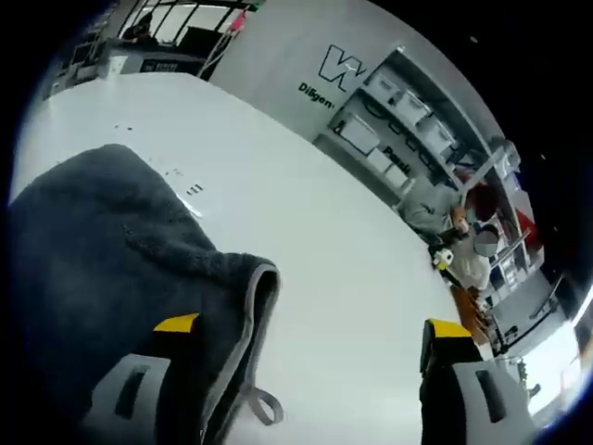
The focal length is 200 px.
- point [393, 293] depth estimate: 14.0 inches
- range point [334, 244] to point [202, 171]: 9.9 inches
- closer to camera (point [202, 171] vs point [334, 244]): point [202, 171]
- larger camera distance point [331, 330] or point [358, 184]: point [358, 184]
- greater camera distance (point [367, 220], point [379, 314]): point [367, 220]
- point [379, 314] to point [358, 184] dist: 21.2 inches
